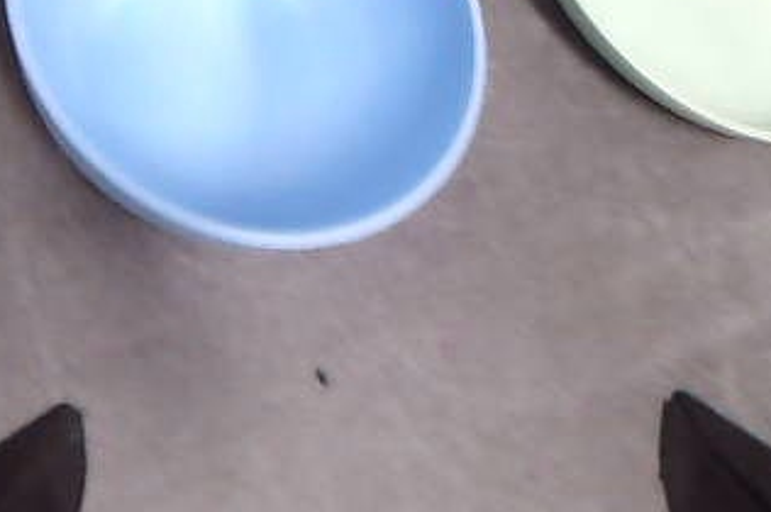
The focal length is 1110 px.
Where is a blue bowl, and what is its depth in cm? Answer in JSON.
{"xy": [242, 3], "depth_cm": 35.4}
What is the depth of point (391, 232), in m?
0.360
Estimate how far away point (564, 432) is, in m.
0.361
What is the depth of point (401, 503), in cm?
33.1
